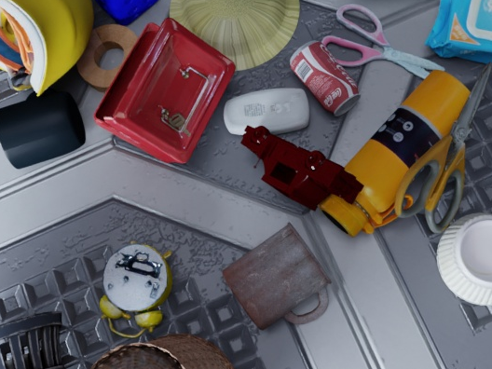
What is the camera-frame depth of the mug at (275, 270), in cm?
104.5
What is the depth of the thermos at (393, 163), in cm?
107.7
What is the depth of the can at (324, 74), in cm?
113.3
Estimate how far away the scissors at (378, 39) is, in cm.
116.1
